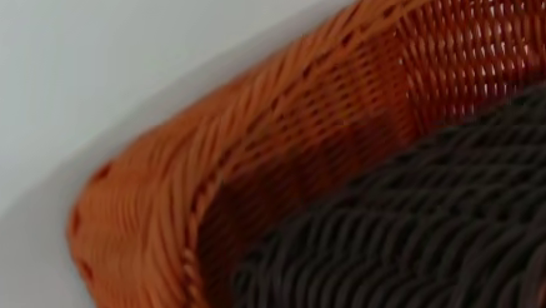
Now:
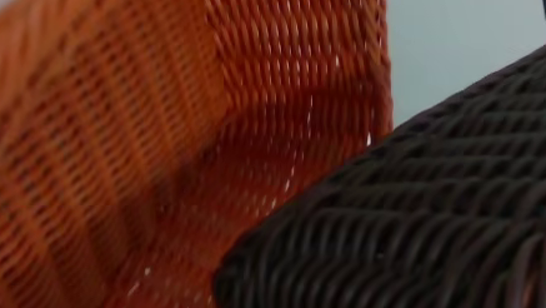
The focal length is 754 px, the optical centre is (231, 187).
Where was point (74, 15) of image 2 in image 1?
[286, 85]
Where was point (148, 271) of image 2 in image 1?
out of view
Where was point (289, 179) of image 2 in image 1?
hidden
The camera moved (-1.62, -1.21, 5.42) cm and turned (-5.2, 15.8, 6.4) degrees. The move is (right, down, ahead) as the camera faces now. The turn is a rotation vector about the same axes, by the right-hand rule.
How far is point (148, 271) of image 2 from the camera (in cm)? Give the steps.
In image 1: out of view, so can't triangulate
Depth by eye ≈ 35.2 cm
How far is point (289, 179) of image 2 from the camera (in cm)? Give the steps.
In image 1: hidden, so can't triangulate
Depth by eye ≈ 39.9 cm
